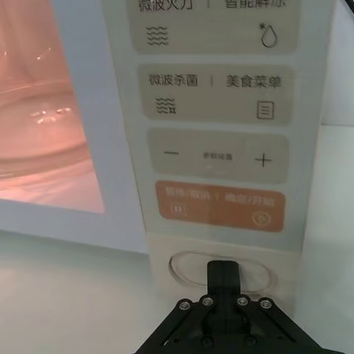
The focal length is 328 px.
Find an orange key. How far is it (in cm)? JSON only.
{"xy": [219, 206], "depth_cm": 15.0}
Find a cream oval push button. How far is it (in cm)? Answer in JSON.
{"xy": [191, 267], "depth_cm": 17.5}
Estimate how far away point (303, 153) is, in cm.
12.7
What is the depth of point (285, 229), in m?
0.148
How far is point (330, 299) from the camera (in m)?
0.205
